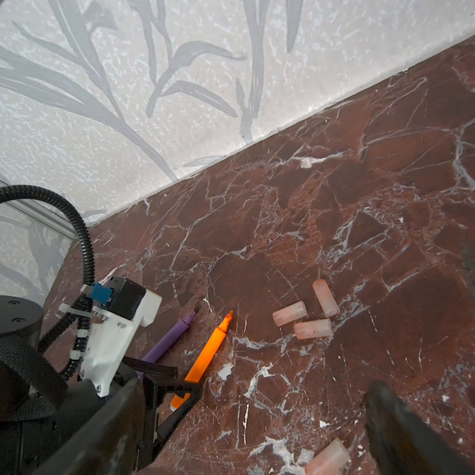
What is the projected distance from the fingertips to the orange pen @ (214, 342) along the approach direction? 0.175 m
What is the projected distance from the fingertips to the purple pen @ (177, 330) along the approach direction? 0.211 m
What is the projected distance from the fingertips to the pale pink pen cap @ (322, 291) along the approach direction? 0.167 m
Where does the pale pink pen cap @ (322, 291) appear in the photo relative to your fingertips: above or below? above
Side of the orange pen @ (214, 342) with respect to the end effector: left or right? left
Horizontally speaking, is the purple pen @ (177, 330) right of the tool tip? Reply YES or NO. NO
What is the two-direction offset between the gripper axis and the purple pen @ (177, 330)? 0.096 m to the left, 0.179 m down
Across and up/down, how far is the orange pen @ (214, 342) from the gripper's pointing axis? 0.041 m to the left, 0.161 m down
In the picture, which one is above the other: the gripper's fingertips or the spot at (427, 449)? the gripper's fingertips
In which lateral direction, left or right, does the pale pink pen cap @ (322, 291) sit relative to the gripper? right
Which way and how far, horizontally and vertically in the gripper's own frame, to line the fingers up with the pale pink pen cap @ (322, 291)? 0.079 m to the right, 0.086 m down
